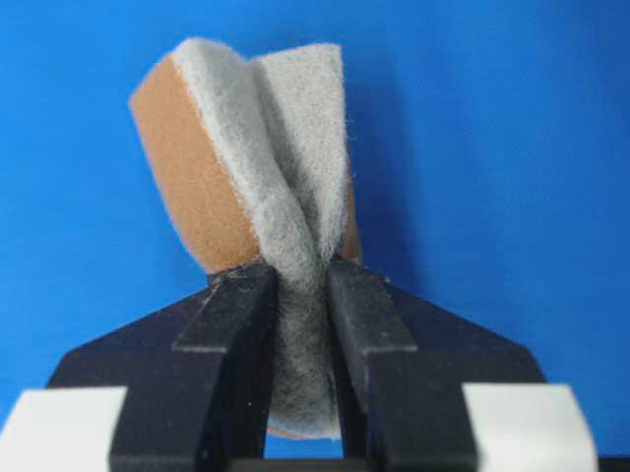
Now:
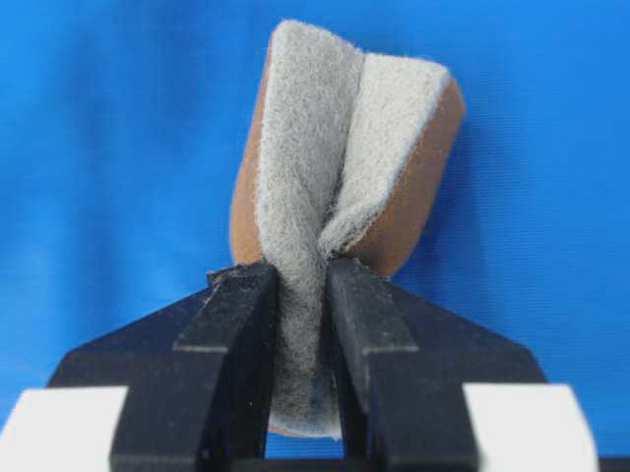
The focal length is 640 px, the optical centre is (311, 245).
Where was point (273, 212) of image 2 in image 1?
moved
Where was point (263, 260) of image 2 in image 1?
moved
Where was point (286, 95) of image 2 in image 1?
moved
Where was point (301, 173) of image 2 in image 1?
moved
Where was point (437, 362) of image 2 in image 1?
on the gripper
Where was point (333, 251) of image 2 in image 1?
moved
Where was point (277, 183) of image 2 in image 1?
moved
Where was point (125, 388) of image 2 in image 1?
on the gripper
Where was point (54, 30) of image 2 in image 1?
out of view
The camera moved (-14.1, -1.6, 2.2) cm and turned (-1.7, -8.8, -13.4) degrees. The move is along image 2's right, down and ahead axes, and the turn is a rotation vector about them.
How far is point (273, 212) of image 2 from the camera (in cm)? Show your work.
In image 1: it moved, so can't triangulate
Depth ≈ 15.3 cm
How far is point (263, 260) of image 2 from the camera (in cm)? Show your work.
In image 1: it moved, so can't triangulate
Depth ≈ 15.3 cm
